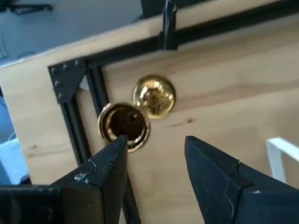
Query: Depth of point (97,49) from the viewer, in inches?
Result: Point (97,49) sits about 12.3in away.
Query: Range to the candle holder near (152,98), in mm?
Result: 312mm, roughly.
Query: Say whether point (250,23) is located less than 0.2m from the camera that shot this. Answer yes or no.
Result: no
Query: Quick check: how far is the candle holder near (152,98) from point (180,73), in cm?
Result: They're about 5.6cm apart.
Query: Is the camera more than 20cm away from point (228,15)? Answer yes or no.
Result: yes
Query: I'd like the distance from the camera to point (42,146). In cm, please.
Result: About 36.0cm from the camera.
